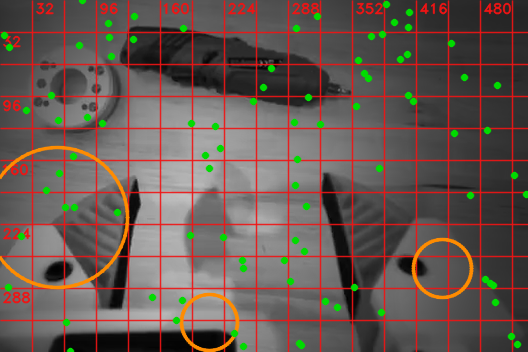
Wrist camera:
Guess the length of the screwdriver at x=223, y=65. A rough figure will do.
0.22 m.
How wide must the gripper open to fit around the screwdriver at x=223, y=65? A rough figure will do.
0.05 m.
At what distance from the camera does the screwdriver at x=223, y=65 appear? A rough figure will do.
0.35 m.
